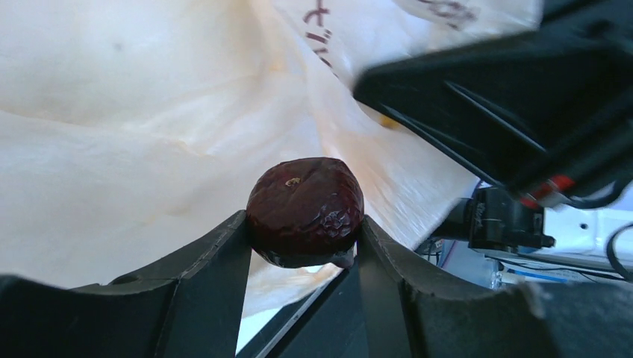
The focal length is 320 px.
**What's the depth to the spot at pixel (x=38, y=249)? Give it in cm. Format: JSON**
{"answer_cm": 15.7}

**What is the true 3D distance from the spot at pixel (x=161, y=232) to the spot at pixel (x=78, y=204)? Give it in cm. Format: JSON**
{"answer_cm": 4.8}

**i need the depth for the spot at pixel (x=161, y=232)
Give it in cm. Format: JSON**
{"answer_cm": 20.2}

**Camera distance of the spot at pixel (x=313, y=294)? Give it in cm. Format: JSON**
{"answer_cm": 31.0}

**distance camera the spot at pixel (x=600, y=142)
Give it in cm. Format: JSON**
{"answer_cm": 11.7}

**Can you see whether the spot at pixel (x=491, y=214) or the spot at pixel (x=45, y=89) is farther from the camera? Format: JSON**
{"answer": "spot at pixel (x=491, y=214)"}

